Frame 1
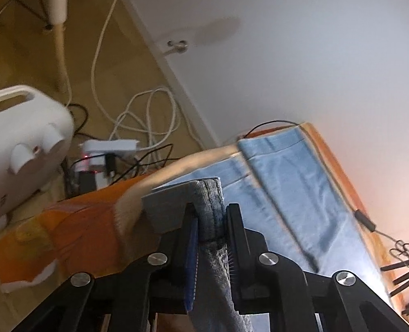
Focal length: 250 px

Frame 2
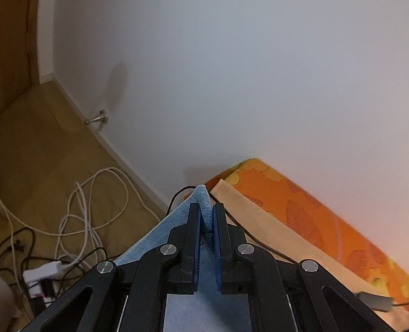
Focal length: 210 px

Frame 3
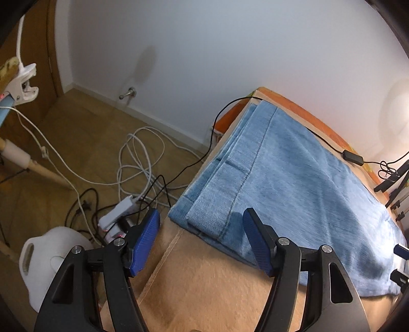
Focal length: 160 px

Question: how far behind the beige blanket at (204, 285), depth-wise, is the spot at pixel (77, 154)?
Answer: 15.0 inches.

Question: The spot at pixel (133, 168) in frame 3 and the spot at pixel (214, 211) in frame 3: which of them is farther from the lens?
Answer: The spot at pixel (133, 168) in frame 3.

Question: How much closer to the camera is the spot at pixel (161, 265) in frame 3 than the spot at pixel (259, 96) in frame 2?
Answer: 7.7 inches.

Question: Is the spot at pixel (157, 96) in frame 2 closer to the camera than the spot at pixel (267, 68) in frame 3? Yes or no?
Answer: No.

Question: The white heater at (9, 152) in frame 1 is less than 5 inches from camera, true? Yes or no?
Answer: No.

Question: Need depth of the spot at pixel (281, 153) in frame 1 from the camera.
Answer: 14.5 inches.

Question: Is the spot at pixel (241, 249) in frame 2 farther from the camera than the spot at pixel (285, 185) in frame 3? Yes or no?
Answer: No.

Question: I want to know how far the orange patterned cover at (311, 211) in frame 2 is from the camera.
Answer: 9.4 inches.

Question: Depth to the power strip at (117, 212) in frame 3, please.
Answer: 12.6 inches.

